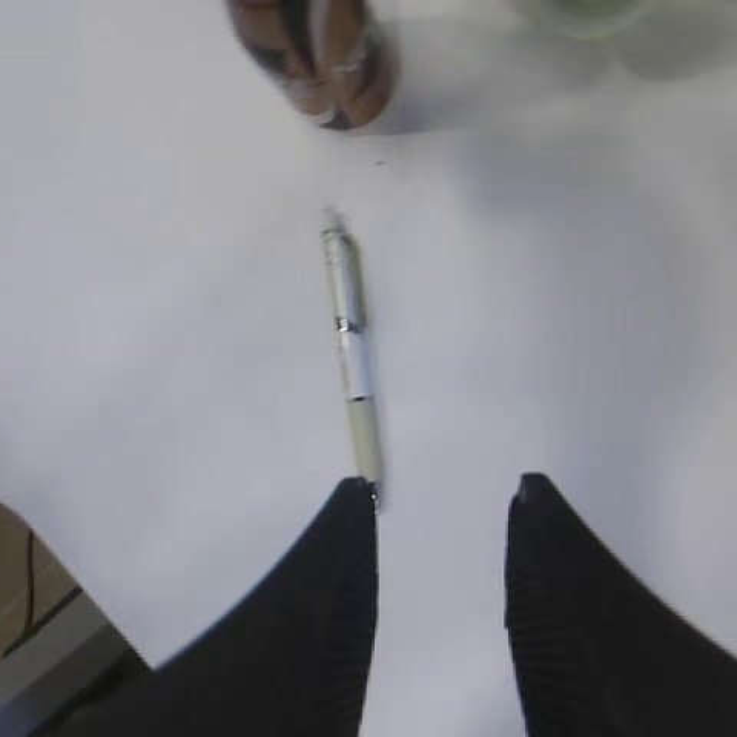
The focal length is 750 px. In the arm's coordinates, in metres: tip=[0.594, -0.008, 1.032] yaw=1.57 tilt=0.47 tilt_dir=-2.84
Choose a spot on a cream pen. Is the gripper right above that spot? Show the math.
Cream pen: at (352, 361)
Spot straight below the gripper: (505, 399)
Offset right in the image ≈ -0.075 m
Offset up in the image ≈ 0.019 m
Image right, in the arm's axes = (cos(yaw), sin(yaw)) = (cos(1.57), sin(1.57)) = (0.001, 1.000)
Image up, in the arm's axes = (-sin(yaw), cos(yaw)) = (-1.000, 0.001)
Move = offset right * image right + offset up * image up = -0.075 * (0.001, 1.000) + 0.019 * (-1.000, 0.001) = (-0.019, -0.075) m
Target = tip + move = (0.594, -0.008) + (-0.019, -0.075) = (0.575, -0.083) m
Length of the move = sqrt((-0.019)^2 + (-0.075)^2) = 0.077 m
Lined up (within 0.02 m)? 0.077 >= 0.02, so no
